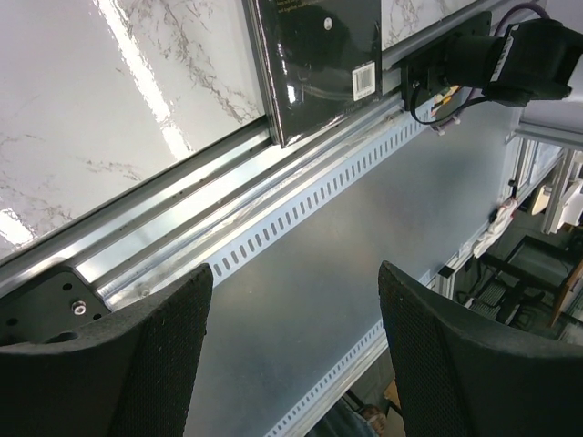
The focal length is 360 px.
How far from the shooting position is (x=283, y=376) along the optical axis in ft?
1.779

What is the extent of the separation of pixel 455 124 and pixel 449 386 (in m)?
0.586

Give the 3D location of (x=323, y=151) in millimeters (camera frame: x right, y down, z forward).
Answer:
(31, -78, 407)

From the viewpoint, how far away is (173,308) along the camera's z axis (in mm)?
101

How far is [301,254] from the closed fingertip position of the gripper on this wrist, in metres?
0.303

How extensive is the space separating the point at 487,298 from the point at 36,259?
4.708 meters

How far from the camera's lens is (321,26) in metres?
0.315

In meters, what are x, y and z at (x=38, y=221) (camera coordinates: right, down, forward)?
(-0.183, 0.001, 0.249)

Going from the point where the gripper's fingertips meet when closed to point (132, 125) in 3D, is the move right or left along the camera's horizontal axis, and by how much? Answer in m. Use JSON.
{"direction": "left", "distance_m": 0.121}

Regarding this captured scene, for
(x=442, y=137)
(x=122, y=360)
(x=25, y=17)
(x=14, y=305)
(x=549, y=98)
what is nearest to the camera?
(x=122, y=360)

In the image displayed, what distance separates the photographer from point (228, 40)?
0.938 feet

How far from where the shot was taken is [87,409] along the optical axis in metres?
0.063

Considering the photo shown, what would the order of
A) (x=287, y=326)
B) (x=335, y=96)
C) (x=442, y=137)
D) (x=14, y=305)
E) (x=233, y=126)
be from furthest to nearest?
1. (x=442, y=137)
2. (x=287, y=326)
3. (x=335, y=96)
4. (x=233, y=126)
5. (x=14, y=305)

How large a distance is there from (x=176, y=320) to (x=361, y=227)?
1.424ft

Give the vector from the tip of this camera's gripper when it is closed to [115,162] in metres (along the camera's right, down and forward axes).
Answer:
(-0.135, -0.062, 0.117)

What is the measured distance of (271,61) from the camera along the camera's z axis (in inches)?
11.71

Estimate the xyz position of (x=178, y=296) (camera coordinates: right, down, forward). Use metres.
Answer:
(-0.035, 0.023, 0.106)

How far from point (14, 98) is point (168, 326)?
208mm

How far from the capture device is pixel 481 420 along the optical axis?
0.219 ft

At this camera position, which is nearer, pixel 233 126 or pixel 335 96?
pixel 233 126

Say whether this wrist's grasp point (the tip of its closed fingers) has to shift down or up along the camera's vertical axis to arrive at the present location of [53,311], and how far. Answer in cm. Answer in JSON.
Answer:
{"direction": "down", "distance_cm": 5.2}

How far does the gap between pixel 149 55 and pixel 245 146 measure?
0.112m

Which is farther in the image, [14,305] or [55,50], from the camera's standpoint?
[14,305]

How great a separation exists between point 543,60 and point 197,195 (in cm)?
38.3

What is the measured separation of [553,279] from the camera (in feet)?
12.743

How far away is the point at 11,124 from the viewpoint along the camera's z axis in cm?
21.8

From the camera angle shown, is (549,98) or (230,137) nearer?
(230,137)
